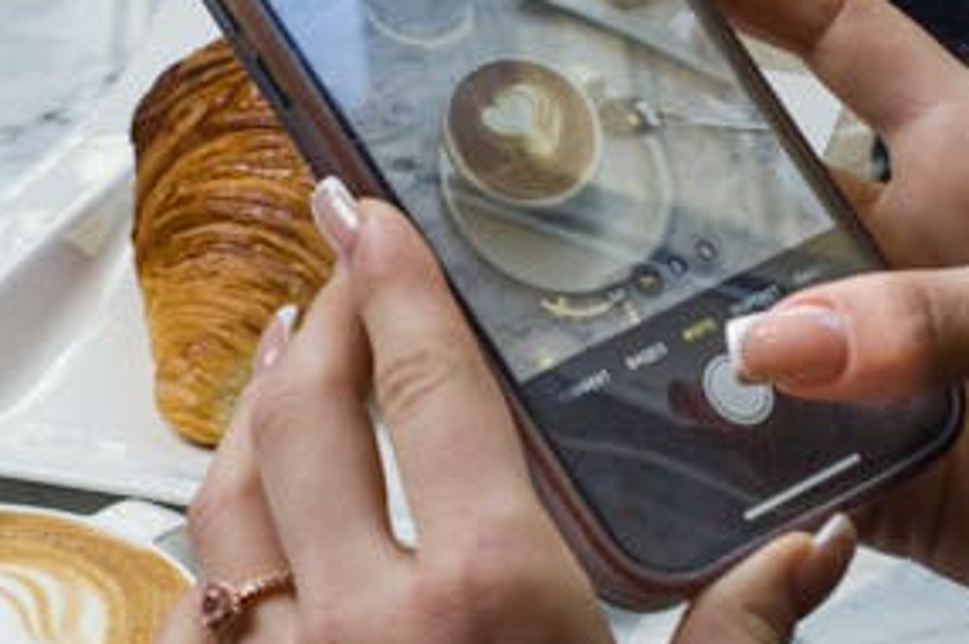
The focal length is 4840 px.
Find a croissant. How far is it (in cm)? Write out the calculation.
Location: (215, 235)
Edges: (211, 445), (218, 45)
Span in pixels = sqrt((218 - 211)^2 + (445 - 45)^2) = 400 px
Real span: about 10.5 cm
Distance from the camera = focal length * real span / span in pixels = 4840 * 10.5 / 400 = 127.0 cm
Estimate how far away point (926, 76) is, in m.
1.070
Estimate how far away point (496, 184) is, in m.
1.030
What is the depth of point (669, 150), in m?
1.057
